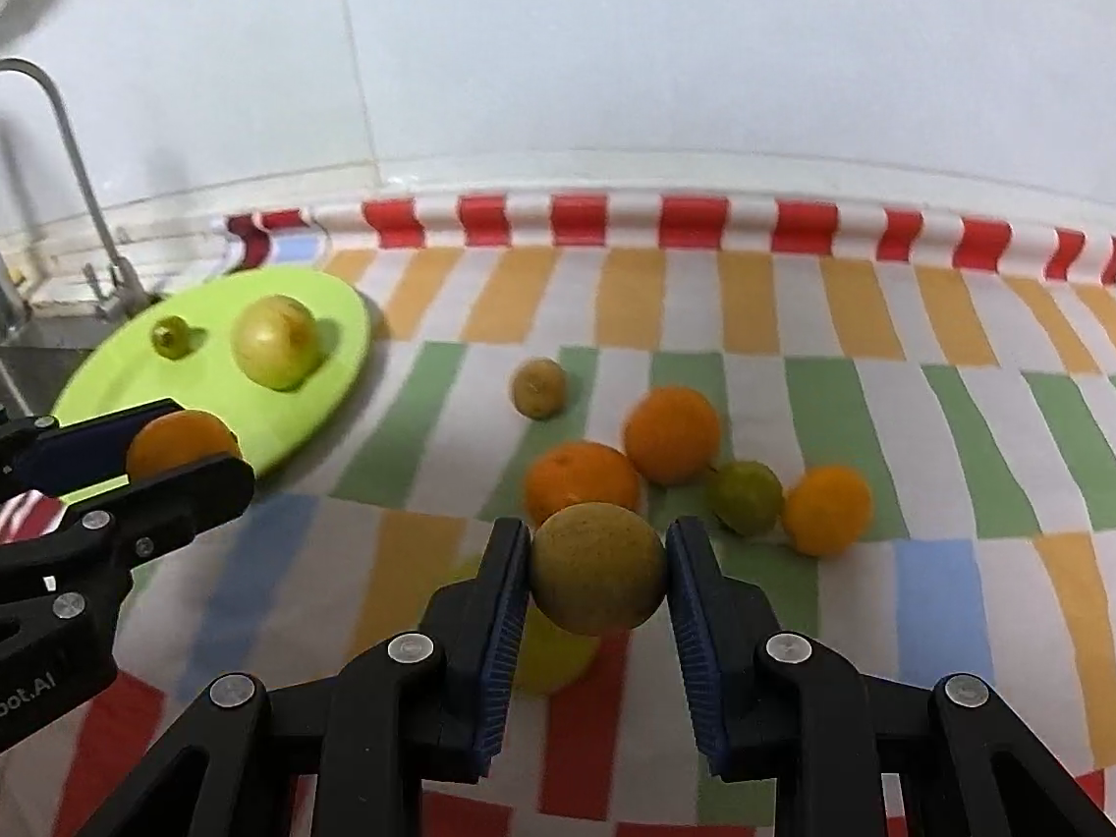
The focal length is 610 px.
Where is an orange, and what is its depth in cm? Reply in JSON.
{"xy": [575, 474], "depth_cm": 21.1}
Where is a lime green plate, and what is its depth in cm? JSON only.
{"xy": [122, 375], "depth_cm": 30.2}
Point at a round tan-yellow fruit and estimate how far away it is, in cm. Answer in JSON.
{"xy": [274, 340], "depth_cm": 27.3}
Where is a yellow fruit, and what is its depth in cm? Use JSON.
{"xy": [825, 518], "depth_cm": 20.2}
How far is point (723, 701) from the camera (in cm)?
6.9
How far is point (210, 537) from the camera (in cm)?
22.6
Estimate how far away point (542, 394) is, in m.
0.27
